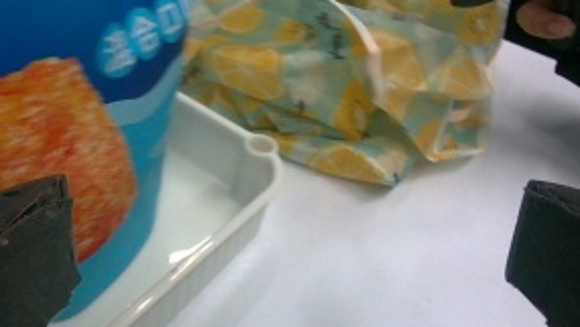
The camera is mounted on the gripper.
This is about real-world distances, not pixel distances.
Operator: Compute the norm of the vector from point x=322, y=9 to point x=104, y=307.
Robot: approx. 0.171 m
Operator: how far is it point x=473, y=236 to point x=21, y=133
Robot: approx. 0.231 m
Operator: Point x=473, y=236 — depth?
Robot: approx. 0.256 m
